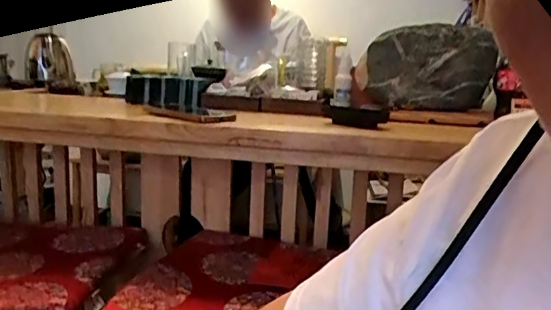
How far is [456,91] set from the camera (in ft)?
3.072

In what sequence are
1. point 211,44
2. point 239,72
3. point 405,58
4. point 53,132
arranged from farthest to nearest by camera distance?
point 211,44
point 239,72
point 405,58
point 53,132

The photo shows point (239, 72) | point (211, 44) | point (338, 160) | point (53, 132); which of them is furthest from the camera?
point (211, 44)

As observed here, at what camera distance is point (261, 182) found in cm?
108.7

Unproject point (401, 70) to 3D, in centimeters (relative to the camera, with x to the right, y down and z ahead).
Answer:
(24.5, -16.4, 97.9)

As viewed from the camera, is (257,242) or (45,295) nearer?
(45,295)

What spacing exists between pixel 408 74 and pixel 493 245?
0.786m

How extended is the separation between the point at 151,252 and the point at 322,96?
1.547 feet

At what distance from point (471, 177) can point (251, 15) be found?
2075mm

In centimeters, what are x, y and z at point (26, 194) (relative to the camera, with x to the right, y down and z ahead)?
(-76.1, 12.0, 153.3)

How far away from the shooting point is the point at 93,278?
0.843m

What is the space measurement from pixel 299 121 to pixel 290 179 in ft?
0.616

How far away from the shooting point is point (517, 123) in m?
0.252

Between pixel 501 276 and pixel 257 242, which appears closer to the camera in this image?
pixel 501 276

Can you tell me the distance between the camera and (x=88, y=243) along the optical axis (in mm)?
960

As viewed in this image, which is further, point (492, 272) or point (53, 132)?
point (53, 132)

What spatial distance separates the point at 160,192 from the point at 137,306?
1.535 feet

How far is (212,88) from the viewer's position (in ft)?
3.541

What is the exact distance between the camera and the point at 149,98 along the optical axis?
1.040 m

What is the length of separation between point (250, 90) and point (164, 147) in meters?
0.311

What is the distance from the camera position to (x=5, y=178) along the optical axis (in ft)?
4.555

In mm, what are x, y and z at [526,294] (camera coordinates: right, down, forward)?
(109, 60, 217)

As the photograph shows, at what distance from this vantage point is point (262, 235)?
109.5cm
